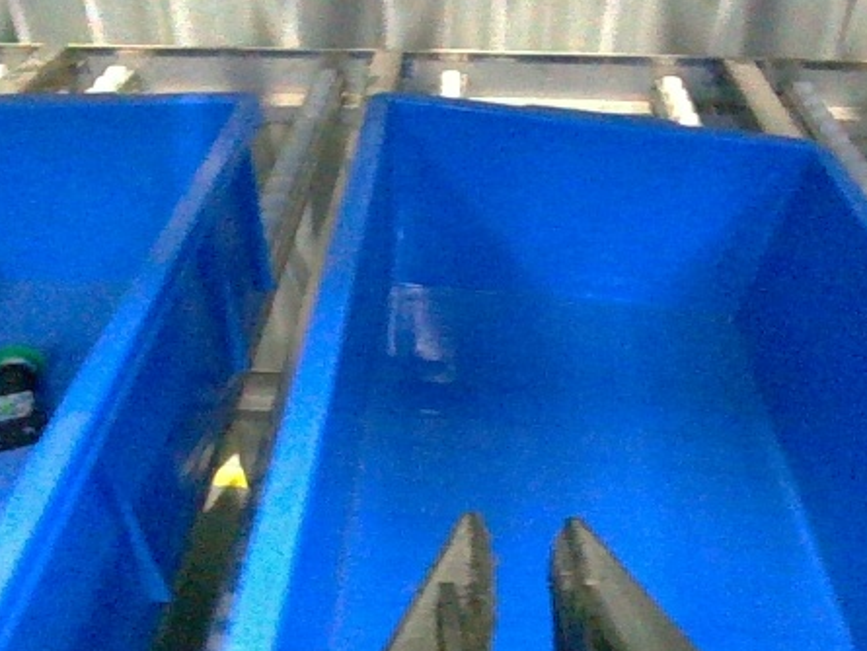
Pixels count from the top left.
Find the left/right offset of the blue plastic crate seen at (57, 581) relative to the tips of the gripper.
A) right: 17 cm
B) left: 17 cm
B) left: 17 cm
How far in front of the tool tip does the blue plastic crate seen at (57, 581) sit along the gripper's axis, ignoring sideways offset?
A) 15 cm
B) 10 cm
A) 15 cm
